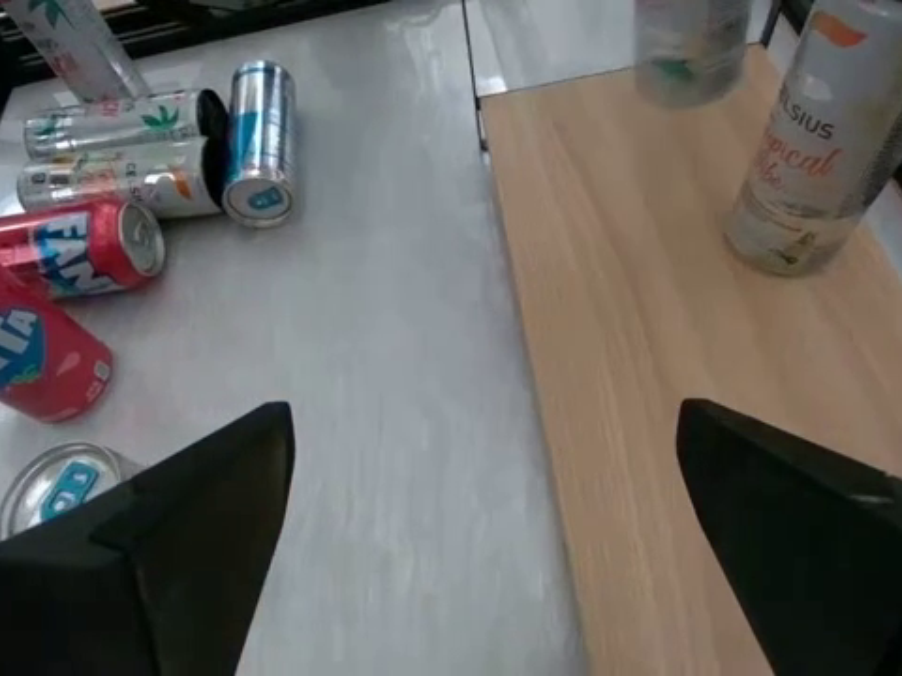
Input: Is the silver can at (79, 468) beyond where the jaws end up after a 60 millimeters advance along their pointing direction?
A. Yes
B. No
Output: A
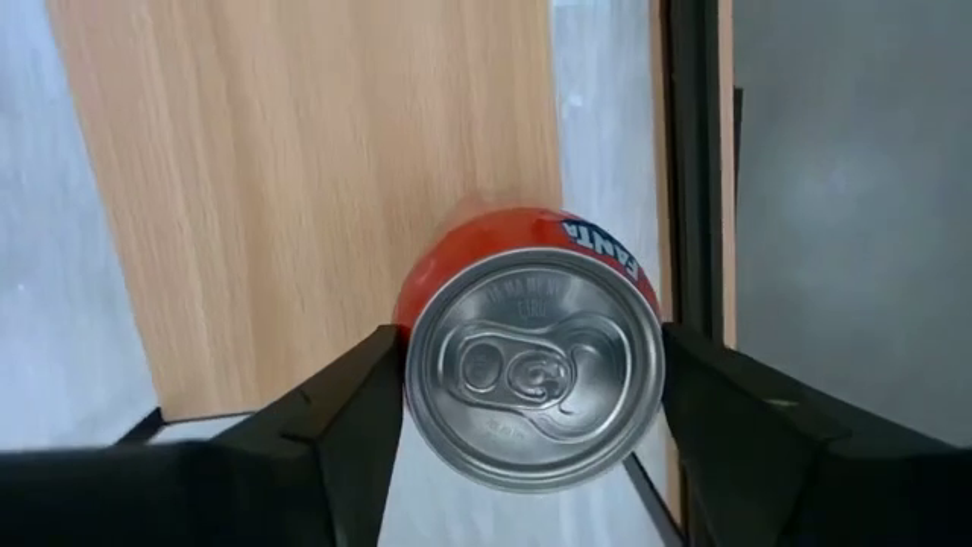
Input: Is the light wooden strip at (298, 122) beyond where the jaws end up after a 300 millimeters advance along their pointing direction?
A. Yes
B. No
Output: B
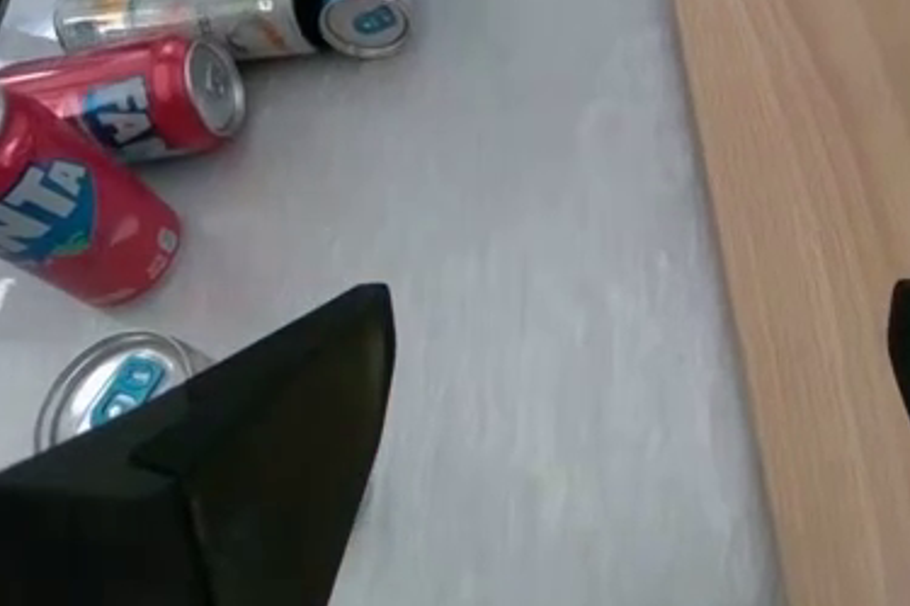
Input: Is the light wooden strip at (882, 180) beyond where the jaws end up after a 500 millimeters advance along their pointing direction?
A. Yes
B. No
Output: B
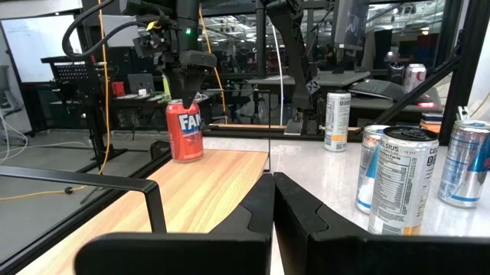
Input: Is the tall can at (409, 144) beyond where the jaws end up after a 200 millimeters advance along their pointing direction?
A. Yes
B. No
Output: B
